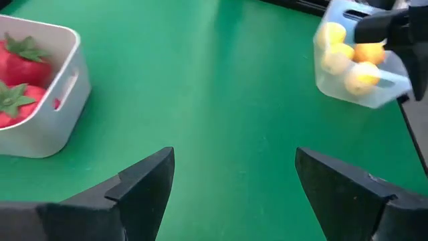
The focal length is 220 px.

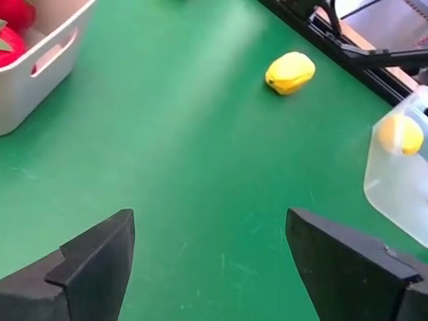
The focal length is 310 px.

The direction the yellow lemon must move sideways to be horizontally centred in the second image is left.
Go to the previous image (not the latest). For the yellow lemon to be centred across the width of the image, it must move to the left.
